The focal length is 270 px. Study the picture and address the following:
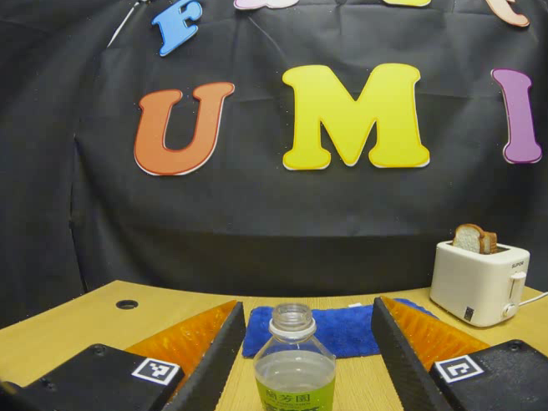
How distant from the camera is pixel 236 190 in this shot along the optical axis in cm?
57.4

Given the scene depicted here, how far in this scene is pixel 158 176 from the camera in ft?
2.030

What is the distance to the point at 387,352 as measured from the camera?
106mm

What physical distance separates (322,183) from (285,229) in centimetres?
13.4

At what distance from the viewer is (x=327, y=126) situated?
52.2cm

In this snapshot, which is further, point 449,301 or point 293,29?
point 293,29

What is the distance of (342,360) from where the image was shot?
0.323m

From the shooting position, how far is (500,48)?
388 millimetres

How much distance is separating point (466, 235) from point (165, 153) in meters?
0.712

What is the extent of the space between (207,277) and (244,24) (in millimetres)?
787

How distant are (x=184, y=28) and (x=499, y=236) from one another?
3.718ft

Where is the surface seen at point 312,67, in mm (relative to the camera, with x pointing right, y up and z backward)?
(81, 362, -529)

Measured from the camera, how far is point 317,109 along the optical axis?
52.7 centimetres

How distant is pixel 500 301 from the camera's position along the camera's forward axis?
29.2 cm

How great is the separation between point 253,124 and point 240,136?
4.3 cm

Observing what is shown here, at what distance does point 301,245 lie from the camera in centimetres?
54.6

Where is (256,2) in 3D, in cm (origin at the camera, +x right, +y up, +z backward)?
(-8.2, 69.4, -58.0)

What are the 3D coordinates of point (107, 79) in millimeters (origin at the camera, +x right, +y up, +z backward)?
(-578, 457, -661)

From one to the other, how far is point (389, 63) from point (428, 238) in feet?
1.526

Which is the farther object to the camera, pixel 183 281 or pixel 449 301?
pixel 183 281

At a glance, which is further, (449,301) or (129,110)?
(129,110)
